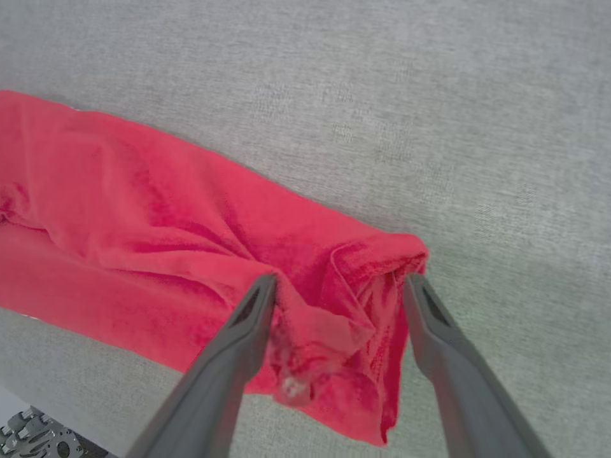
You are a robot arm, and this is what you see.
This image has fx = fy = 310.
The surface at (238, 27) — depth? Give it in centimetres.
Answer:
19 centimeters
Is the surface at (594, 46) further back in the scene than the surface at (97, 125)?
Answer:
No
From where this photo was taken, how far away is the surface at (400, 316)? Give it in centimetres.
Answer:
13 centimeters
How far back from the lens is the surface at (90, 349)? Give it in centimetres.
Answer:
21 centimeters
